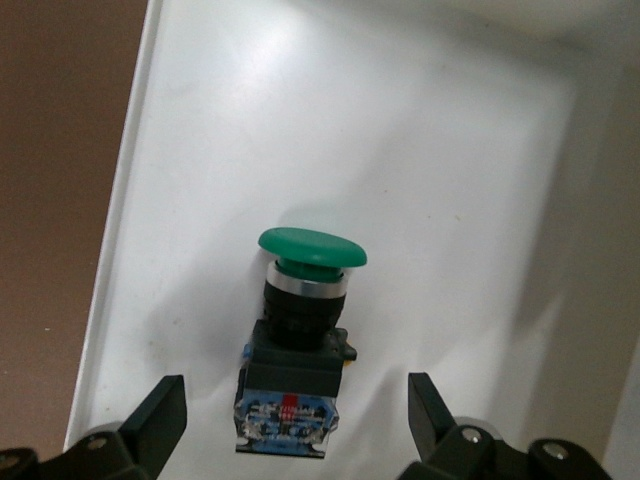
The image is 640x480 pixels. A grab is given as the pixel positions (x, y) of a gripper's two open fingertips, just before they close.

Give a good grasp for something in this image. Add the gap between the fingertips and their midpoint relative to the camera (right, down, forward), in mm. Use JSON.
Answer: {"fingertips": [[220, 321], [370, 340]], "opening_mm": 61, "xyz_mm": [-10, 36, 155]}

